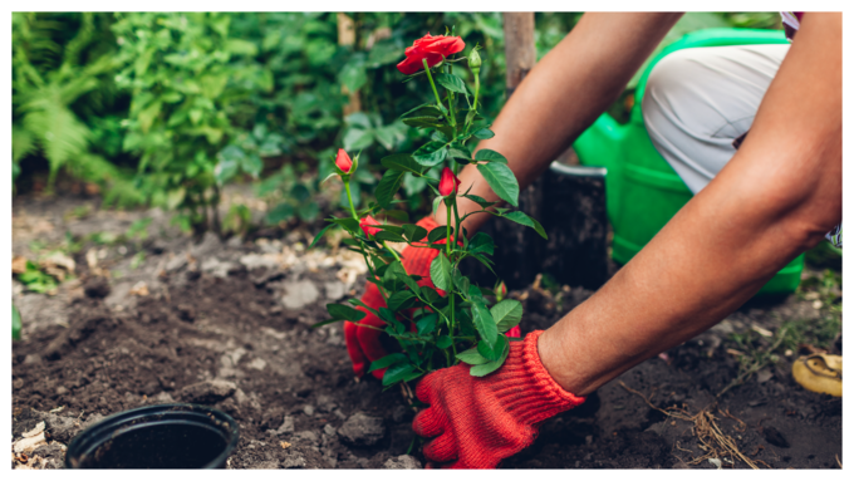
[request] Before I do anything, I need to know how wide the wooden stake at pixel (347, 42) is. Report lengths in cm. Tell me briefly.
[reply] Something like 3.1 centimetres.
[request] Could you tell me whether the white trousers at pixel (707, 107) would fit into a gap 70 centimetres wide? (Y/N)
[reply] Y.
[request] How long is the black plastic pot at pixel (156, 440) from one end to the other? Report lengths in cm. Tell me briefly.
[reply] 16.6 centimetres.
